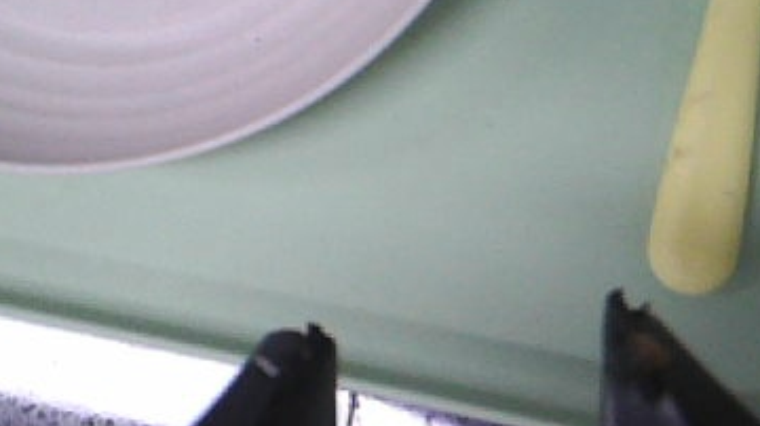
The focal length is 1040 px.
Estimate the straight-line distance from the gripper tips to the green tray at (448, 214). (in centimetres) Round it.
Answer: 16 centimetres
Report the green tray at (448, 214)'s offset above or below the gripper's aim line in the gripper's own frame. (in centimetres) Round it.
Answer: 5 centimetres down
